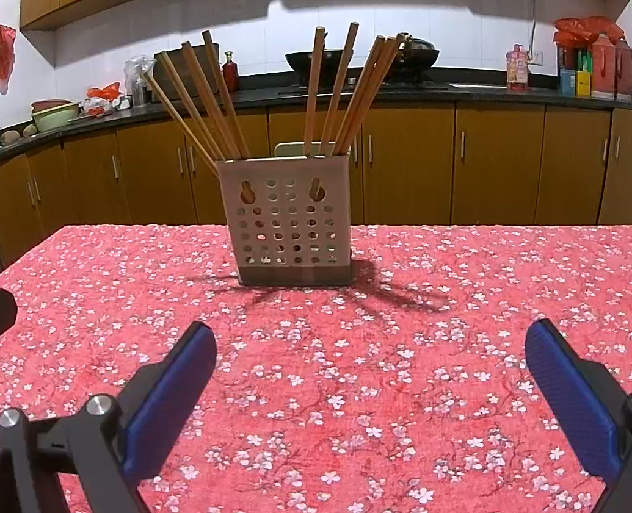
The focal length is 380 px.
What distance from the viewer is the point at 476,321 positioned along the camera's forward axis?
328 mm

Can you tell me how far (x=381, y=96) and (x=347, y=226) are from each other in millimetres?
1159

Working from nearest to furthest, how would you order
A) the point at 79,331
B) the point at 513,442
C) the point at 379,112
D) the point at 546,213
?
1. the point at 513,442
2. the point at 79,331
3. the point at 379,112
4. the point at 546,213

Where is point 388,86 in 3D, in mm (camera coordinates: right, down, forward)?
(294, -718, 1449)

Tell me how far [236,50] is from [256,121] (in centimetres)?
72.2

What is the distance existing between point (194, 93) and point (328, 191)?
6.119ft

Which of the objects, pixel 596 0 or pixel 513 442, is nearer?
pixel 513 442

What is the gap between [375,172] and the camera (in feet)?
4.92

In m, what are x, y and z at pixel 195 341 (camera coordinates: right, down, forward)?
(-0.036, 0.025, 0.106)

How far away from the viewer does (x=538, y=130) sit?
4.364 feet

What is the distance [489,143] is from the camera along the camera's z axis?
1386 millimetres

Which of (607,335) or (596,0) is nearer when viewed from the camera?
(607,335)

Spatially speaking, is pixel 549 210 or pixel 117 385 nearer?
pixel 117 385

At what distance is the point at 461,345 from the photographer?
30.1cm

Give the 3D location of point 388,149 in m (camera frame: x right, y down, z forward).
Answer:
(0.285, -0.431, 1.445)

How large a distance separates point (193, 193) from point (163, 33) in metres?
1.08

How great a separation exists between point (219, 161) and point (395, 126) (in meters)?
1.20

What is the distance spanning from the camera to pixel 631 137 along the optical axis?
125.8 centimetres

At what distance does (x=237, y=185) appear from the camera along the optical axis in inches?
14.34

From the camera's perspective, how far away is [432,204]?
1.54m

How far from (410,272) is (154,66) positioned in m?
2.07

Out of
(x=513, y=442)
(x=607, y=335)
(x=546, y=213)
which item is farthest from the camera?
(x=546, y=213)

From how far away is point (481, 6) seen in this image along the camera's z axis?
155.7cm
